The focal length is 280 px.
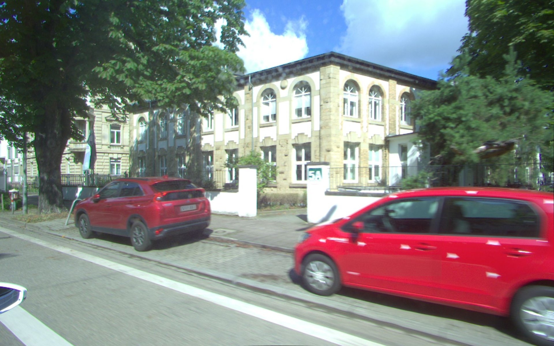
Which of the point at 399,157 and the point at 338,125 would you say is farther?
the point at 399,157

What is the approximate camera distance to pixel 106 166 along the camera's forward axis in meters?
33.5

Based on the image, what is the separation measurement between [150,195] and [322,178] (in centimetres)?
502

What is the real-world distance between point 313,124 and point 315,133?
1.85 feet

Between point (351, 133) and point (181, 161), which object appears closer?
point (351, 133)

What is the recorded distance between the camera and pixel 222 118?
2013 centimetres

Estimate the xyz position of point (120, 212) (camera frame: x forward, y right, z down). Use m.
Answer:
(6.83, -3.77, 0.80)

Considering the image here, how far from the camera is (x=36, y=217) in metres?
10.6

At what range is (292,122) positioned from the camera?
16.9 m

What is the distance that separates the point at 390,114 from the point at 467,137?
896 centimetres

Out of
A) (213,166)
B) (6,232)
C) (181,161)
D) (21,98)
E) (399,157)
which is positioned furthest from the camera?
(181,161)

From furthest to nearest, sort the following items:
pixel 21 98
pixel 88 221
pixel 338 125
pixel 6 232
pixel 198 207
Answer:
pixel 338 125
pixel 21 98
pixel 6 232
pixel 88 221
pixel 198 207

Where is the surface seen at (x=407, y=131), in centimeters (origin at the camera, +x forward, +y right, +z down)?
(1852, 852, -298)

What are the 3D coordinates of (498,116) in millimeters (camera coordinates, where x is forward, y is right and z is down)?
(10940, 8542, -2286)

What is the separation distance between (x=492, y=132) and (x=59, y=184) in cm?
1667

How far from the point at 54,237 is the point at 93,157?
46.8 ft

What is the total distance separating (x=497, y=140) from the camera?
9.54m

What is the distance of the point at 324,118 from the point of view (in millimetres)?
15611

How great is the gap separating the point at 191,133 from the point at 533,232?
21394mm

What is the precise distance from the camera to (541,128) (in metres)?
10.6

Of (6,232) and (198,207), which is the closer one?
(198,207)

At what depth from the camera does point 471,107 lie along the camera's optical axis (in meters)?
10.5

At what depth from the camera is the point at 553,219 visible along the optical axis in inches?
109
